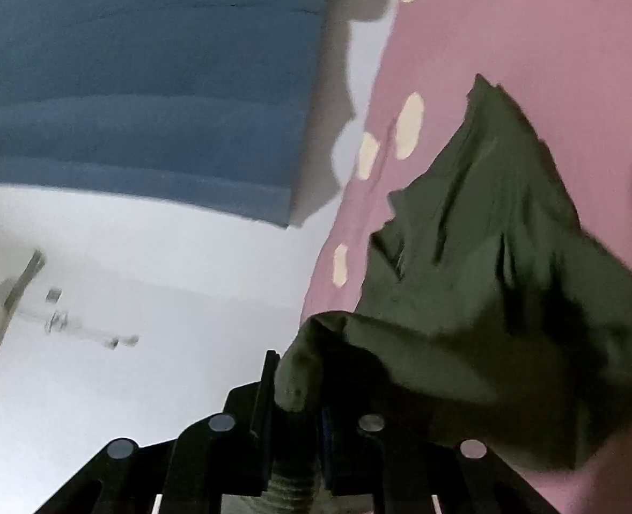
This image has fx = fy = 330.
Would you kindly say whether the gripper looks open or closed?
Closed, pinching something

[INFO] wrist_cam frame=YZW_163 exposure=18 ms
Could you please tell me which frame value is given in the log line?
The frame value in the log line is YZW_163.

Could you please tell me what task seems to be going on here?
Handling dark green fabric

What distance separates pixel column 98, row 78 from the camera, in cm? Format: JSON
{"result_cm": 64.0}

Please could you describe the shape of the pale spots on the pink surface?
Roughly oval

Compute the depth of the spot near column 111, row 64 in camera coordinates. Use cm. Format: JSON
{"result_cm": 61.8}

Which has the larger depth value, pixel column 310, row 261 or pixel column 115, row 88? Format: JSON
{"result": "pixel column 310, row 261"}

